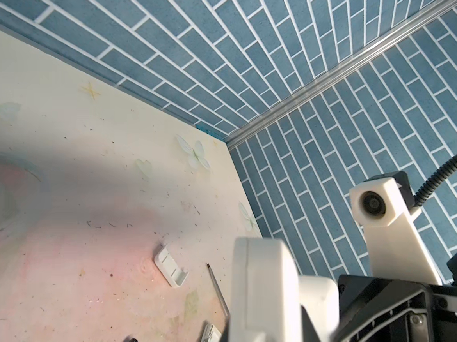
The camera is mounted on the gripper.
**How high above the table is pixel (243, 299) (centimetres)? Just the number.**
25.2

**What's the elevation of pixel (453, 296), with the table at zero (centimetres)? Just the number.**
31.1

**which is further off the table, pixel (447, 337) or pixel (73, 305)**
pixel (447, 337)

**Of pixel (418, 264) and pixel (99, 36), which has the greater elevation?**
pixel (418, 264)

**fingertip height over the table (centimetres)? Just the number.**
23.8

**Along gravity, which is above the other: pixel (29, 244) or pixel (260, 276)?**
pixel (260, 276)

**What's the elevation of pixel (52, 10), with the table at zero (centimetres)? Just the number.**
4.1

